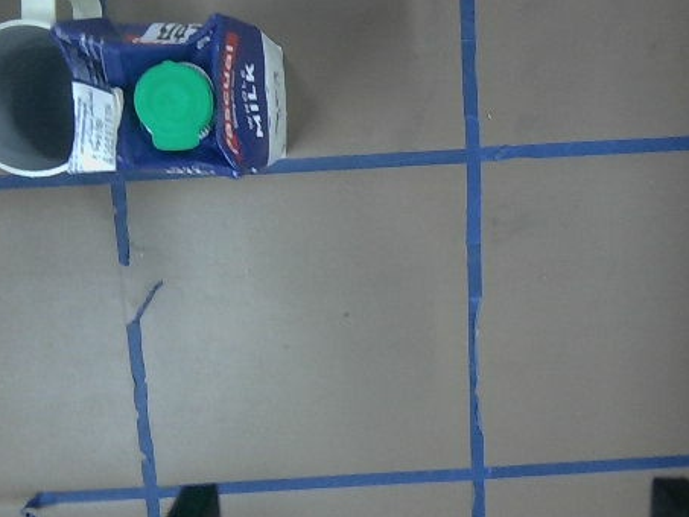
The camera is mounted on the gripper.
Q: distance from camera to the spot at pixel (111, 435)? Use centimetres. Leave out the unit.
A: 53.2
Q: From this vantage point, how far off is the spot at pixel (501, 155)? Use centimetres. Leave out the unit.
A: 48.2
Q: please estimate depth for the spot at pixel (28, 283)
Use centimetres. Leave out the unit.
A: 51.0
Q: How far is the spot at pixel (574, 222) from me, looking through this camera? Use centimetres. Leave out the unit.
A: 49.1
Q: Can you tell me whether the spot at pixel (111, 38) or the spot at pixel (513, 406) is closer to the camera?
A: spot at pixel (111, 38)
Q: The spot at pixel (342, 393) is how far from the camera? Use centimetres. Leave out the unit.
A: 52.1
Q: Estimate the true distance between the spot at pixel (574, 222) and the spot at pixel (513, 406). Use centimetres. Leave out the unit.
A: 14.3
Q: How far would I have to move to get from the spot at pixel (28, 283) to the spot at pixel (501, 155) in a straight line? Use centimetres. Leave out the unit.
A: 34.3
